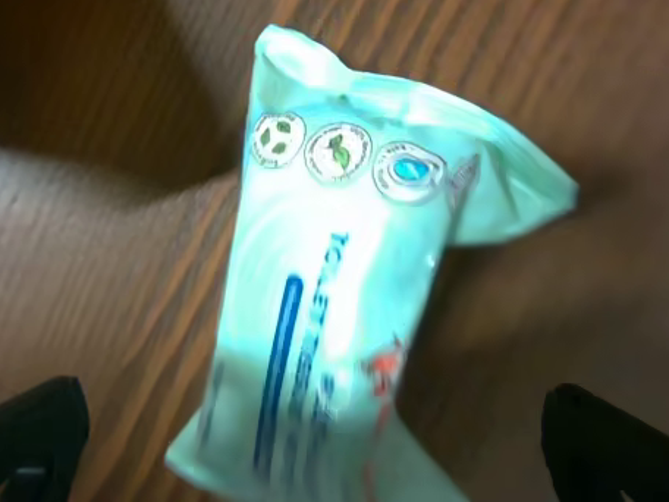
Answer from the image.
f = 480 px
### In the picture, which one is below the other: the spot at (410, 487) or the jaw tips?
the spot at (410, 487)

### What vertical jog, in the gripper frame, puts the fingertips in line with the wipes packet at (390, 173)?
1.6 in up

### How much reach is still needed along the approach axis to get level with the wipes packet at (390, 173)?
1.0 in

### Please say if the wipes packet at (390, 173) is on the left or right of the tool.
right

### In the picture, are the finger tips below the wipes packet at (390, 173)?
yes

